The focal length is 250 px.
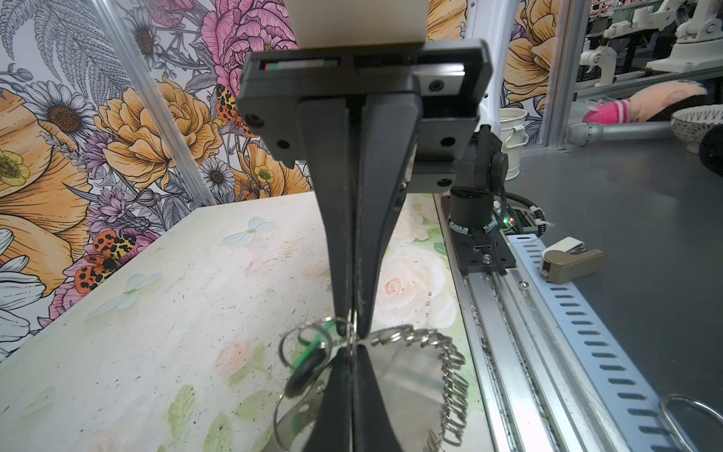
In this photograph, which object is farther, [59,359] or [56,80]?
[56,80]

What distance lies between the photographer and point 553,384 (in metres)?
0.228

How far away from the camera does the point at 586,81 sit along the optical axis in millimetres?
891

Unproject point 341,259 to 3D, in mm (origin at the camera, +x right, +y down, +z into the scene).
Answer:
(-5, 14, 91)

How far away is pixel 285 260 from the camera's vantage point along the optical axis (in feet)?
1.569

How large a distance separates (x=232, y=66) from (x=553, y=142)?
82.7 cm

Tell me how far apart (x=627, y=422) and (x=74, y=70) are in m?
1.047

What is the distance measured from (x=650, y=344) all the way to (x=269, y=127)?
0.369m

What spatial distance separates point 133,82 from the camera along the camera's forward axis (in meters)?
0.704

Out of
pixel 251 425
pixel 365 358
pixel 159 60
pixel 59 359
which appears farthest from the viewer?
pixel 159 60

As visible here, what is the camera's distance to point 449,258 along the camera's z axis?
38.6 centimetres

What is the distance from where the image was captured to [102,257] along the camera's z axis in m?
0.598

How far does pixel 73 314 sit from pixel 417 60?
715 millimetres

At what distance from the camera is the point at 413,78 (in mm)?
94

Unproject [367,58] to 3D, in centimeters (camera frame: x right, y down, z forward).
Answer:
(0.6, -6.0, 10.1)

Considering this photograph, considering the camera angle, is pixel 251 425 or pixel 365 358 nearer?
pixel 365 358

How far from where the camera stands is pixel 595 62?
836 millimetres
